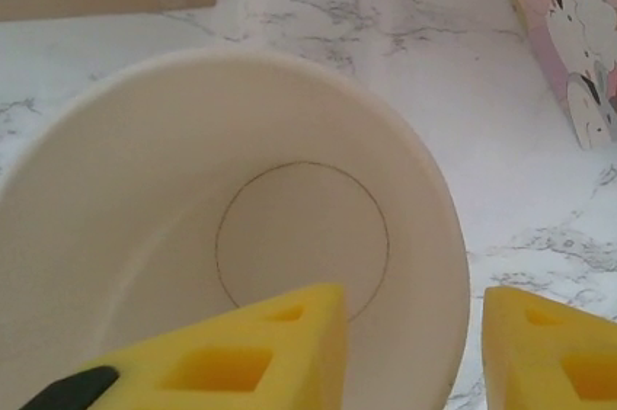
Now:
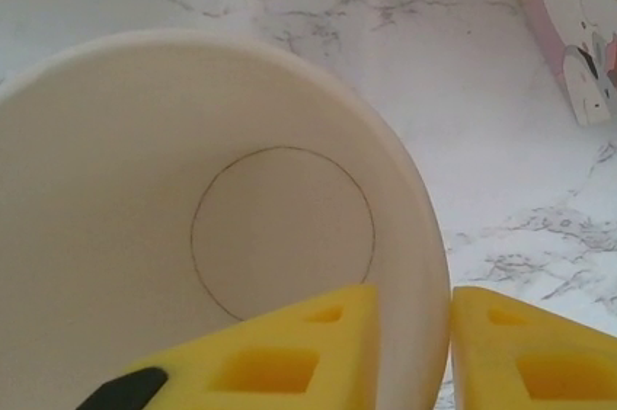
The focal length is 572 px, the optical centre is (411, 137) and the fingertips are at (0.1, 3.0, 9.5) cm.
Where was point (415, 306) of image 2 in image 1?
[433, 309]
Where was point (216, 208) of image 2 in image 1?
[242, 221]
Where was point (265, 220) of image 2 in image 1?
[288, 233]
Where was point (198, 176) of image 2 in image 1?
[228, 191]
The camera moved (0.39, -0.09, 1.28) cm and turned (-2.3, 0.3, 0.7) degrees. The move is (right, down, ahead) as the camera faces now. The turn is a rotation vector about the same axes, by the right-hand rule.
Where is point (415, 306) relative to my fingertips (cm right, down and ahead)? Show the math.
Same point in image 1: (433, 309)
Lens distortion: small
Without the rotation = (433, 309) rotated by (2.3, -0.3, -0.7) degrees = (432, 284)
Parallax in y = 284 − 306 = -22 px
Pixels from centre = 284 − 137 = 147 px
Depth = (focal length × move down − pixels from centre × move ahead) ÷ parallax = (572 × (-0.09) − 147 × 1.28) ÷ (-22) = (-51.48 − 188.16) ÷ (-22) = -239.64 ÷ (-22) = 10.9 cm
Right of the camera = (x − centre x) × depth ÷ focal length = (415 − 411) × 10.9 ÷ 572 = 0.1 cm
Down from the camera = (y − centre y) × depth ÷ focal length = (306 − 137) × 10.9 ÷ 572 = 3.2 cm
Offset = (right, down, depth) − fingertips = (0.1, 3.2, 10.9) − (0.1, 3.0, 9.5) = (0.0, 0.2, 1.4) cm
Between the fingers? maybe
